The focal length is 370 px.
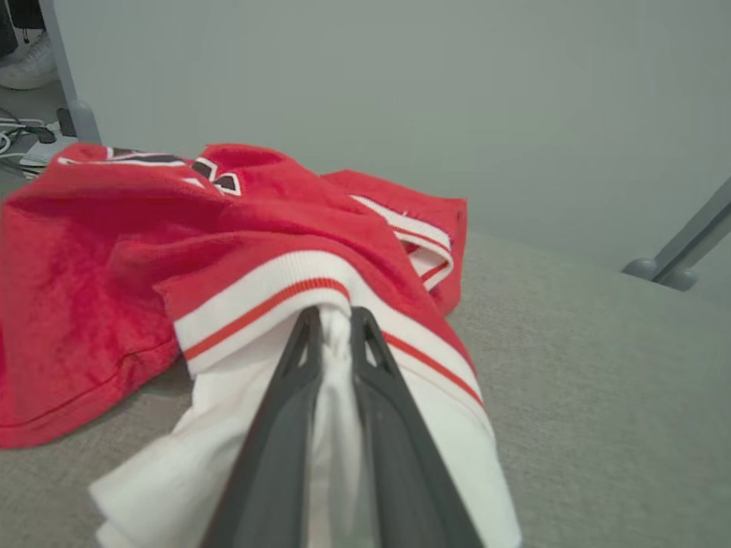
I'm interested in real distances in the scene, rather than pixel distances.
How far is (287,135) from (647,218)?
54.8 cm

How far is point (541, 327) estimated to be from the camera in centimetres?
23.9

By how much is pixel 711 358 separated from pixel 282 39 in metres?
0.560

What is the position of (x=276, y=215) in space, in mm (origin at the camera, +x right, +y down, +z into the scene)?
(-32, -21, 133)

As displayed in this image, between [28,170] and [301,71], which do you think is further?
[28,170]

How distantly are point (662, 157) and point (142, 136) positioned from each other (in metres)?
0.793

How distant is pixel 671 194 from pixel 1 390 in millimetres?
713

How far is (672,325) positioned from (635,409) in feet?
0.361

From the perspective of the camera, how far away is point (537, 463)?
0.168 metres

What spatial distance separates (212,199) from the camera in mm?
142

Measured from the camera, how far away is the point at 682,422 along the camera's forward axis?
0.668ft

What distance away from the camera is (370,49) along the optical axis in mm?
485

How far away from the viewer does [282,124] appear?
0.571 meters

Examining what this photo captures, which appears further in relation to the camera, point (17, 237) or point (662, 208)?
point (662, 208)

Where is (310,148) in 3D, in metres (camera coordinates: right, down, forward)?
(-0.087, -0.195, 0.585)

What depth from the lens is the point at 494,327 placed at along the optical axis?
0.230 meters

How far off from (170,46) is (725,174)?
78.1 centimetres

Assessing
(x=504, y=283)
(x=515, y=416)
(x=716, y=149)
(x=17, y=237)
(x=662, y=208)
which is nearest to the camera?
(x=17, y=237)

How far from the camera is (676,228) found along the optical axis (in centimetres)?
56.0

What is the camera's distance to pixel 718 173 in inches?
19.68

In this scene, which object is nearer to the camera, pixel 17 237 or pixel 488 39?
pixel 17 237

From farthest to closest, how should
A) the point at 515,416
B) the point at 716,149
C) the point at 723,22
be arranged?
the point at 716,149 > the point at 723,22 > the point at 515,416

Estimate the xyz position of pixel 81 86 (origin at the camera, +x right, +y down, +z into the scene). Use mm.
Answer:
(-475, -316, 593)
